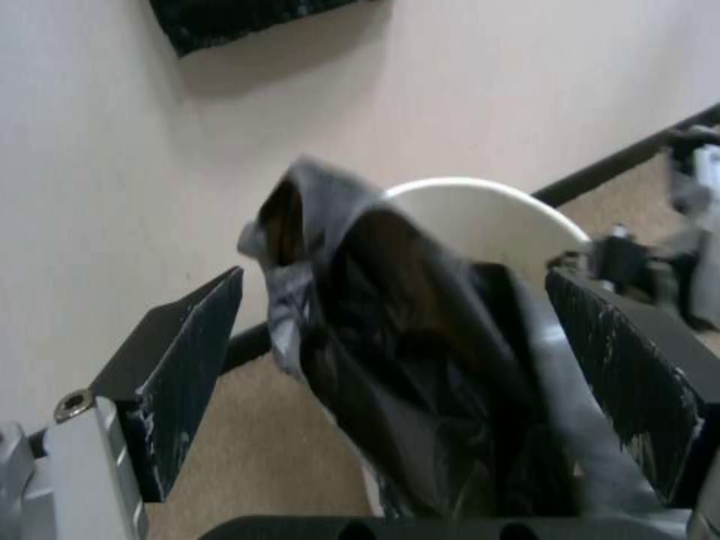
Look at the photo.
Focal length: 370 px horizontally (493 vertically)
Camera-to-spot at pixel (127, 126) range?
approx. 44cm
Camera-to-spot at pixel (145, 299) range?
approx. 55cm
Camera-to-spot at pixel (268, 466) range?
approx. 56cm
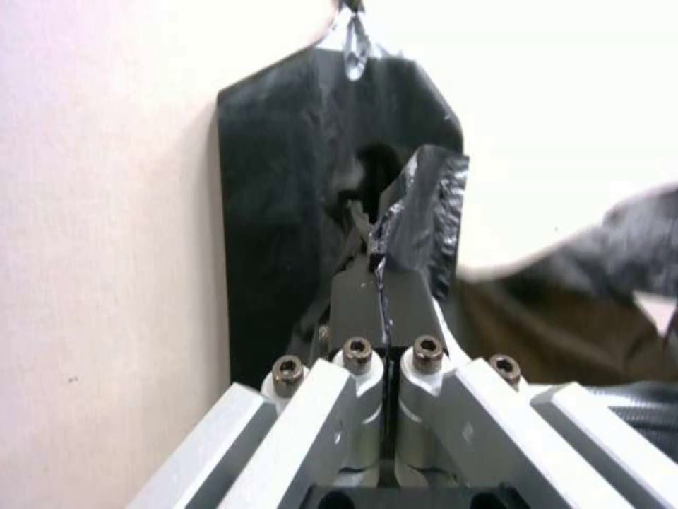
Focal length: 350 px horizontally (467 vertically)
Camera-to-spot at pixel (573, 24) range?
approx. 56cm
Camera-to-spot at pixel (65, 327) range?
approx. 34cm
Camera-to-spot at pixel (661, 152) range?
approx. 71cm
